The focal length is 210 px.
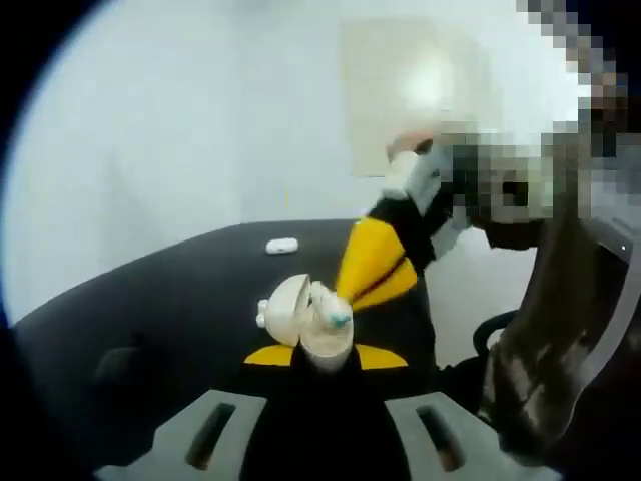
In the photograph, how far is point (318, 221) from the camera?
2.457 ft

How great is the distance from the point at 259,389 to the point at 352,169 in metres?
0.746

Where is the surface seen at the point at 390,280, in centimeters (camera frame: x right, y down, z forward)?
(3.8, 2.0, 12.4)

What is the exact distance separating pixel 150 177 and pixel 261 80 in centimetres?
63.2

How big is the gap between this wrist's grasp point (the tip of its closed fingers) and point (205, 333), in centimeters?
11.4

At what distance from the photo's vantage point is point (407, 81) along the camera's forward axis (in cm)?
55.4

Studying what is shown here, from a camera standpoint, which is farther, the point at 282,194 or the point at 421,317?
the point at 282,194

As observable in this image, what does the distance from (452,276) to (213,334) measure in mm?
776

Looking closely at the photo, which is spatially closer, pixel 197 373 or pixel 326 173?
pixel 197 373

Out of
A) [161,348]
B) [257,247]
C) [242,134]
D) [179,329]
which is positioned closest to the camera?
[161,348]

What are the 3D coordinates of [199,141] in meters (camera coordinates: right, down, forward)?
(-0.487, -0.403, 0.630)

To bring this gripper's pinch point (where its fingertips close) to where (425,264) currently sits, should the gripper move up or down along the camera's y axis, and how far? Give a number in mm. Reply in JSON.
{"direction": "up", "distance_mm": 39}

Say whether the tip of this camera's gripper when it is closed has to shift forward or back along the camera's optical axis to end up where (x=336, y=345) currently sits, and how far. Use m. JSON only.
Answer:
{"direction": "back", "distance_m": 0.027}

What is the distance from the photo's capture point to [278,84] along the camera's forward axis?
69.0 cm

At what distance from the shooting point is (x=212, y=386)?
100 millimetres

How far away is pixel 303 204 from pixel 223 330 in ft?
2.275

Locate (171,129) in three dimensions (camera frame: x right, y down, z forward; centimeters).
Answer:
(-53.8, -40.6, 49.9)

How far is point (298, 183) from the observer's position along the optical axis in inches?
31.29

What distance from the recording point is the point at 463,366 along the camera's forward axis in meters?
0.278

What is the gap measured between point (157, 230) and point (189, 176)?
0.231m

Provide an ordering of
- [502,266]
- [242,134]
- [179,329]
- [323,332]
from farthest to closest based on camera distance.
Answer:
[242,134] > [502,266] > [179,329] > [323,332]

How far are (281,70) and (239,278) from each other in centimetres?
89.7

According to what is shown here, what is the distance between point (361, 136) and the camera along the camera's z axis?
2.224 feet

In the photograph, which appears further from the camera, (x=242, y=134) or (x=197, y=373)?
(x=242, y=134)

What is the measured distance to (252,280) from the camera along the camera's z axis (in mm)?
271

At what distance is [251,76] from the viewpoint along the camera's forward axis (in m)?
0.701

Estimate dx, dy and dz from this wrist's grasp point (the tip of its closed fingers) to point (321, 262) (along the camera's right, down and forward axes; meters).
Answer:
(-0.007, -0.028, 0.202)
